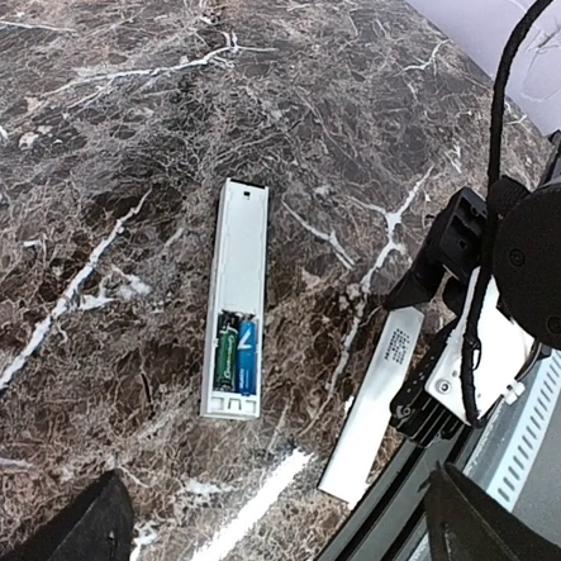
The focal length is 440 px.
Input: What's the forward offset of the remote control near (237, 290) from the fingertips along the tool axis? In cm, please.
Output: ~16.1 centimetres
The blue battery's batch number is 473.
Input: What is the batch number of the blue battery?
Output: The blue battery's batch number is 473.
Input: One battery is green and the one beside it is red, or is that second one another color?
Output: Blue
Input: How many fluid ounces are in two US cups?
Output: There are 16 US fluid ounces in two US cups.
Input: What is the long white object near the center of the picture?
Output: It is a remote control with its battery compartment open.
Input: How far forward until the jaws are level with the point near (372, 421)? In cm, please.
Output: ~14.2 centimetres
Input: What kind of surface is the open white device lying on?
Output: A brown marble-patterned surface with white veins
